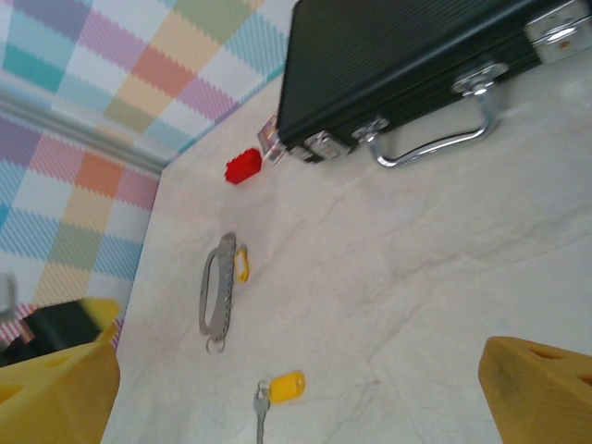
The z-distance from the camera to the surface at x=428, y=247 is 27.6 cm.
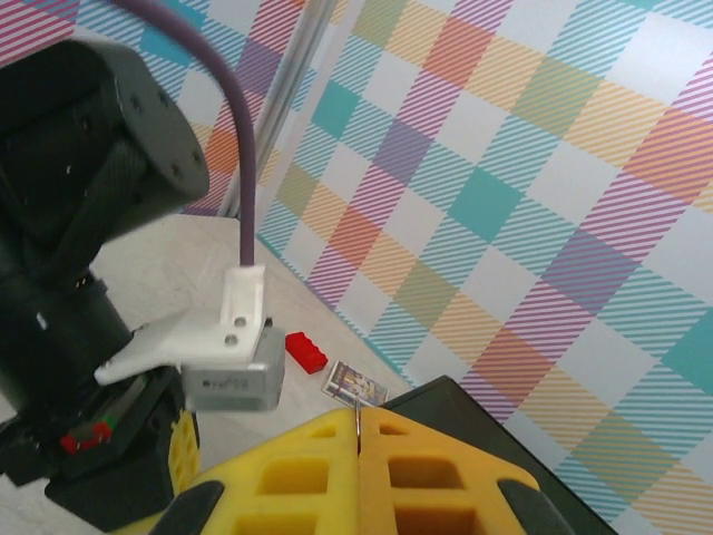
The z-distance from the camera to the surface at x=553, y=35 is 61.0 cm.
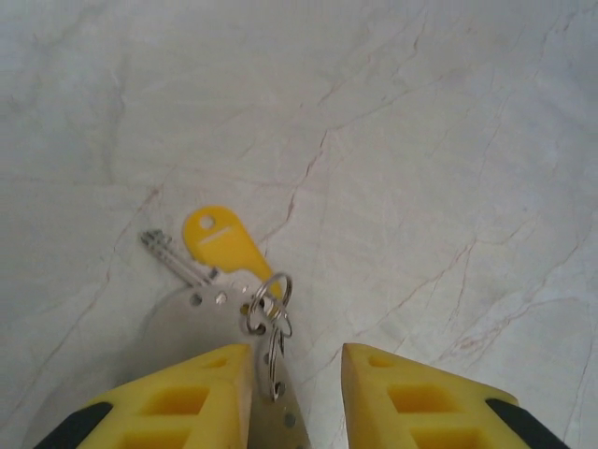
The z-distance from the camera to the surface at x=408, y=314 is 14.8 cm.
